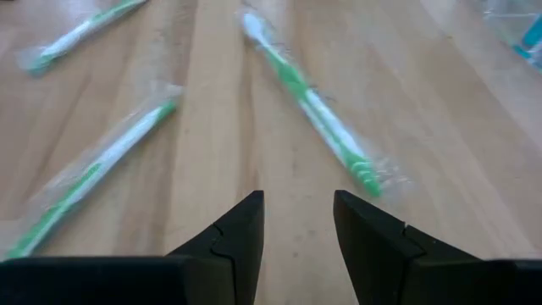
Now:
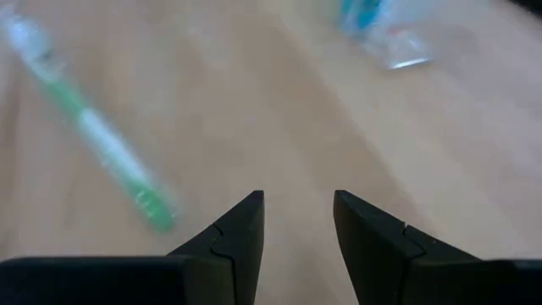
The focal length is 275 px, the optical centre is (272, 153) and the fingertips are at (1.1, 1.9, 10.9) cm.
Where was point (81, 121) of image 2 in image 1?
[307, 98]
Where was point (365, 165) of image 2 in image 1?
out of view
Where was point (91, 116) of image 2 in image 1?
[314, 95]
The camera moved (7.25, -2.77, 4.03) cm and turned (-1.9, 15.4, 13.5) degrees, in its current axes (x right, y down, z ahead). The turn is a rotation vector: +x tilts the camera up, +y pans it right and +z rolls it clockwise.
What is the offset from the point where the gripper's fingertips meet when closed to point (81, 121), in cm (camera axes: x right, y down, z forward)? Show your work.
Match in image 1: (307, 98)
Lens distortion: small
With the camera's turn undone = (307, 98) rotated by (1.9, -15.4, -13.5) degrees = (218, 90)
Shift in x = 218 - 81 = 137 px
Pixels from centre = 218 - 272 = -54 px
Depth = (focal length · move right - pixels from centre · move ahead) / shift = (275 · 7.25 - (-54) · 4.03) / 137 = (1993.75 - (-217.62)) / 137 = 2211.37 / 137 = 16.1 cm
Right of the camera = (x - centre x) · depth / focal length = (81 - 272) · 16.1 / 275 = -11.2 cm
Down from the camera = (y - centre y) · depth / focal length = (121 - 153) · 16.1 / 275 = -1.9 cm
From the fingertips = (right, down, depth) - fingertips = (-11.2, -1.9, 16.1) - (1.1, 1.9, 10.9) = (-12.3, -3.8, 5.2) cm
If I closed now, would that point be between the fingertips? no
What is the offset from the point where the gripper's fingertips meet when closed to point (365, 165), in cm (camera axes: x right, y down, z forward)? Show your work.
Match in image 1: out of view, so can't triangulate
Depth by eye ≈ 16.5 cm
Right of the camera = (x - centre x) · depth / focal length = (365 - 272) · 16.5 / 275 = 5.6 cm
Down from the camera = (y - centre y) · depth / focal length = (165 - 153) · 16.5 / 275 = 0.7 cm
From the fingertips = (right, down, depth) - fingertips = (5.6, 0.7, 16.5) - (1.1, 1.9, 10.9) = (4.5, -1.2, 5.6) cm
If I closed now, would that point be between the fingertips? no
